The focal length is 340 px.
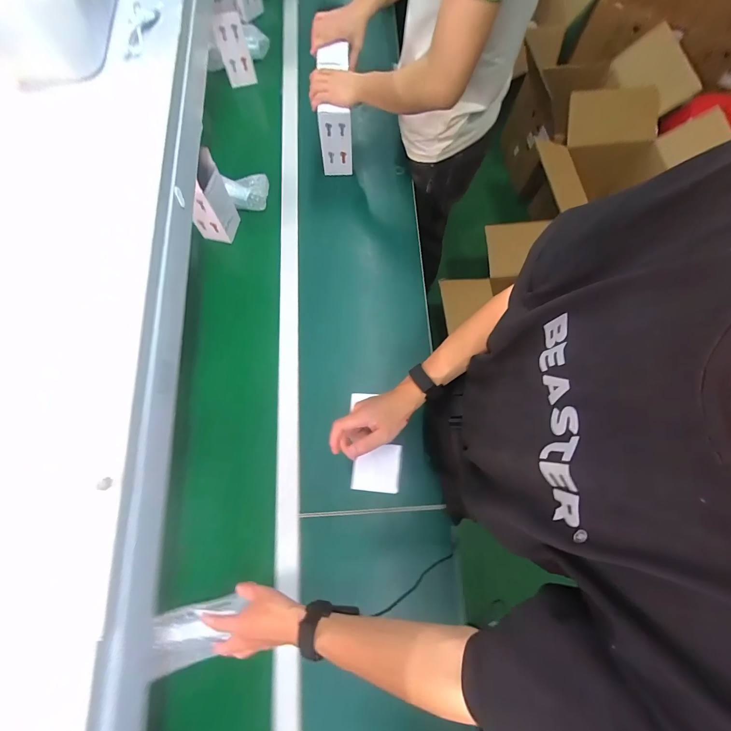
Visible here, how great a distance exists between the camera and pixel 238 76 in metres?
0.922

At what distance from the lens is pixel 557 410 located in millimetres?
309

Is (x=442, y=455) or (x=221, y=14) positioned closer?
(x=442, y=455)

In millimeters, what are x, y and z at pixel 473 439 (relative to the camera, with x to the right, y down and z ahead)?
(142, 98, 447)

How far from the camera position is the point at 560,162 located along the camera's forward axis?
4.850 ft

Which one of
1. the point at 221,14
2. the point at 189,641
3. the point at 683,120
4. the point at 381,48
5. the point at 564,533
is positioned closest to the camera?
the point at 564,533

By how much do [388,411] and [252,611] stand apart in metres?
0.323

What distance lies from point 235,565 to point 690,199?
83.6cm

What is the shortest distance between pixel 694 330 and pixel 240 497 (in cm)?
76.9

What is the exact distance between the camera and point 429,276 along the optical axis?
1.393 m

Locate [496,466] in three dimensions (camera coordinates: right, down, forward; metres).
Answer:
(0.144, 0.111, 0.375)

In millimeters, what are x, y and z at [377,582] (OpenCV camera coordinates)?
(23, 423, 662)

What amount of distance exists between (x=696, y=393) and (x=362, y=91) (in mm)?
741

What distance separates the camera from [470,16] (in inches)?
19.04

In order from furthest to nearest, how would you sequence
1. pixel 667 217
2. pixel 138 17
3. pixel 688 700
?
pixel 138 17
pixel 667 217
pixel 688 700

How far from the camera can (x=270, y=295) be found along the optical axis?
38.82 inches

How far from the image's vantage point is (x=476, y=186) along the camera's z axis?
1.654 metres

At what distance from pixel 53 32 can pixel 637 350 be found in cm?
54.2

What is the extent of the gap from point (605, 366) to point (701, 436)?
0.075m

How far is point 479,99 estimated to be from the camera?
698mm

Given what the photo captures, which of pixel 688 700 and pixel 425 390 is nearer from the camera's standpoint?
pixel 688 700

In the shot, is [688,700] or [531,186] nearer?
[688,700]

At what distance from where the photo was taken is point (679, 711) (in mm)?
186
